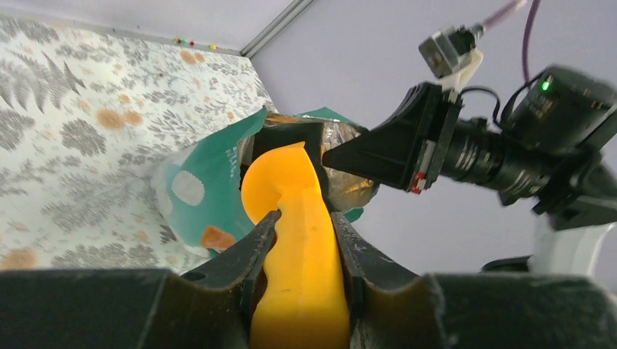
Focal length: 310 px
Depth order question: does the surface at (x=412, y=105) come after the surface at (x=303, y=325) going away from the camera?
yes

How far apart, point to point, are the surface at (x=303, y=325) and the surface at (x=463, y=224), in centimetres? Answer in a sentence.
Between the surface at (x=303, y=325) and the surface at (x=463, y=224), the distance is 85.2 centimeters.

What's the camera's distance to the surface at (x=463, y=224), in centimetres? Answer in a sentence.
The surface at (x=463, y=224) is at a depth of 81.4 centimeters.

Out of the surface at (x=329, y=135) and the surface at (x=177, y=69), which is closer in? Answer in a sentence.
Of the surface at (x=329, y=135) and the surface at (x=177, y=69), the one in front from the camera's view is the surface at (x=329, y=135).

